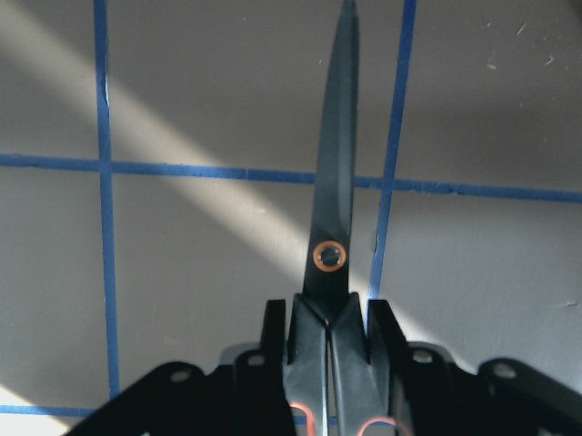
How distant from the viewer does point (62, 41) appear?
0.32 m

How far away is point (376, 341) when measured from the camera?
134 mm

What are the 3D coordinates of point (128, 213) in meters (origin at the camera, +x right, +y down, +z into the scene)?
(-0.143, -0.003, 0.358)

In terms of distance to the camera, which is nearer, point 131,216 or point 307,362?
point 307,362

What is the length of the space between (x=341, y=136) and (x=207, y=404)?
0.08 m

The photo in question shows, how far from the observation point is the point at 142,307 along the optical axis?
0.38m

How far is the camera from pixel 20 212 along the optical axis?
353 millimetres

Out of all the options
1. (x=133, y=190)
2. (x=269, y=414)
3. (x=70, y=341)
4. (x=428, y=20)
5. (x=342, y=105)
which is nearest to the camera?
(x=269, y=414)

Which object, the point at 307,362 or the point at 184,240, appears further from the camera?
the point at 184,240

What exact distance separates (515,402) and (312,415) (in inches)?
2.66

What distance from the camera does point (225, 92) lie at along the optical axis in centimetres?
33.7

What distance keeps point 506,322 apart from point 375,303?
1.024 ft

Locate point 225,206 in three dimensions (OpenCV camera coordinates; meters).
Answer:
(-0.062, -0.009, 0.360)

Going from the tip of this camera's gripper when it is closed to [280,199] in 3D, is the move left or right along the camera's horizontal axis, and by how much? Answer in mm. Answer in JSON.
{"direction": "left", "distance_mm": 27}

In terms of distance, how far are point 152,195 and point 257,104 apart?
11.6cm

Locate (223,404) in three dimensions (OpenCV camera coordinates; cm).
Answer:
(-1.8, 4.4, 10.0)

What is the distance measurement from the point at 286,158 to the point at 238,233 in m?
0.08

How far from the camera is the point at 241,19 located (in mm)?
324

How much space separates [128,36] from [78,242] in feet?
0.57

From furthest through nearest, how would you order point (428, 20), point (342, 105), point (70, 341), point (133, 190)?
point (70, 341) > point (133, 190) > point (428, 20) > point (342, 105)

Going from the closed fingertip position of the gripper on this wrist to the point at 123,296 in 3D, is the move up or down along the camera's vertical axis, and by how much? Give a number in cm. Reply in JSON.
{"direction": "down", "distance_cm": 3.2}

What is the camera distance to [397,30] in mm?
331

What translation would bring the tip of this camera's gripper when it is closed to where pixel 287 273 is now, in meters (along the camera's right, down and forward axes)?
(-0.021, 0.012, 0.220)

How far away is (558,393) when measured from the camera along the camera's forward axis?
0.09 meters

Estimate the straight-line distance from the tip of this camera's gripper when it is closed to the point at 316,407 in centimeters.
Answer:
3.1

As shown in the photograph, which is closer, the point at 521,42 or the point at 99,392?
the point at 521,42

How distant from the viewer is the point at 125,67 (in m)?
0.33
